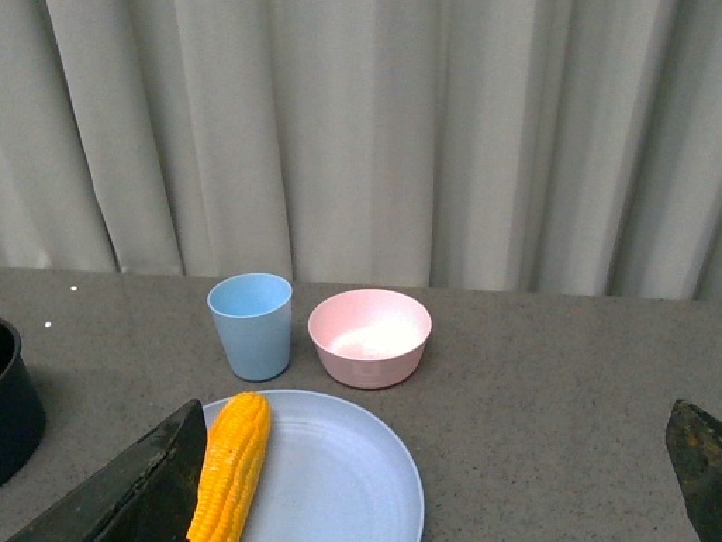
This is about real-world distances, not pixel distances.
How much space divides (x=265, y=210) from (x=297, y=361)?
191mm

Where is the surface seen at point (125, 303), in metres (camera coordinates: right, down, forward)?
(-0.278, 0.038, 0.669)

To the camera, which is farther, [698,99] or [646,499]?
[698,99]

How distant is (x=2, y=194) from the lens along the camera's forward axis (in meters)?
0.708

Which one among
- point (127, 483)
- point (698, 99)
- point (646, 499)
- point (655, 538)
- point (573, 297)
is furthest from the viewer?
point (573, 297)

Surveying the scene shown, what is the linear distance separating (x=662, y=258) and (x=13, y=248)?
0.821m

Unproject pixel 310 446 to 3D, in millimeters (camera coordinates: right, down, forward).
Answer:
(-41, 144, 457)

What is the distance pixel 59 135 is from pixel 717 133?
71.1cm

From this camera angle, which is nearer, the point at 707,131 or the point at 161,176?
the point at 707,131

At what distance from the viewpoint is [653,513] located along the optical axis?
39.5cm

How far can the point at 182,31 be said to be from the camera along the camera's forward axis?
550mm

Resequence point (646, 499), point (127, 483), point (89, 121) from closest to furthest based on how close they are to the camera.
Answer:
point (127, 483) < point (646, 499) < point (89, 121)

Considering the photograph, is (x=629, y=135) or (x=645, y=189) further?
(x=645, y=189)

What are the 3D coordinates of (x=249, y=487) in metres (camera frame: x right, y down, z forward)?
(-0.077, 0.150, 0.386)

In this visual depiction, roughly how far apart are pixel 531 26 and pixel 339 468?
1.442ft

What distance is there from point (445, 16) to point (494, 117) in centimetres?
11.3

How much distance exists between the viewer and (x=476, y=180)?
0.632 meters

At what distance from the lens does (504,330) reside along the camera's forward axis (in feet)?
1.990

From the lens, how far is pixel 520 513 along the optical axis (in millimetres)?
399

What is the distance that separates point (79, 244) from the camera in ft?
2.364

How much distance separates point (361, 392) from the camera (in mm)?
524

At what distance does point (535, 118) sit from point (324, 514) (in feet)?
1.443

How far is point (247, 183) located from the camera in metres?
0.638
